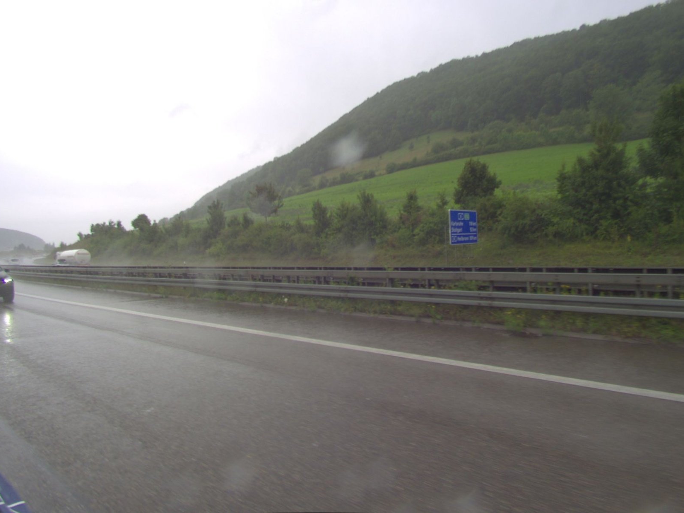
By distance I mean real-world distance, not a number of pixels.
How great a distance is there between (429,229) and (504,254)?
23.3 ft

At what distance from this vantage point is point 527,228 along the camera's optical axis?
31907 mm

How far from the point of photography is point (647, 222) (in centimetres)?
2785

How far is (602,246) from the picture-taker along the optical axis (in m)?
28.9

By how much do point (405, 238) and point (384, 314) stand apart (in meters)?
28.3

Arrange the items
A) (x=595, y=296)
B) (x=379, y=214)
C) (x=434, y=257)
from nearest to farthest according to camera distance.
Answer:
(x=595, y=296) < (x=434, y=257) < (x=379, y=214)

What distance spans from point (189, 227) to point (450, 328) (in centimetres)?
6797

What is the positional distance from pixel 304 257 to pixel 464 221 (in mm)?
18341

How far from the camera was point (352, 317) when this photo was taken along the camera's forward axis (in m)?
11.7

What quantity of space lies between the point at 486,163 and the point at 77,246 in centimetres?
5938

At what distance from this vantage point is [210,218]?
238ft

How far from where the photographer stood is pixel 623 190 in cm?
2917

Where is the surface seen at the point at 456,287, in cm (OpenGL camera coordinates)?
(272, -72, -1038)

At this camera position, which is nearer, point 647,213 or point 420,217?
point 647,213

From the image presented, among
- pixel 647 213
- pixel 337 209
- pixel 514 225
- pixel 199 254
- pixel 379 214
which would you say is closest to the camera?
pixel 647 213

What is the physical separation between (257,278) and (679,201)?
1041 inches

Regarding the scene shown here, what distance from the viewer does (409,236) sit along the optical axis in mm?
39339

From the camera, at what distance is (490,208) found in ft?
121

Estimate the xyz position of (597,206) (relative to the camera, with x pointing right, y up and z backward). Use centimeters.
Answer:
(1735, 330, -3004)

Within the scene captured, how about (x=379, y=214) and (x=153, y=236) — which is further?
(x=153, y=236)

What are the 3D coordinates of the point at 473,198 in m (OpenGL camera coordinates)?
(11.61, 5.05, -38.48)

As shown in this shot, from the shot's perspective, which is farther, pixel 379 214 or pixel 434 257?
pixel 379 214

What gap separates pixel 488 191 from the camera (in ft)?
127
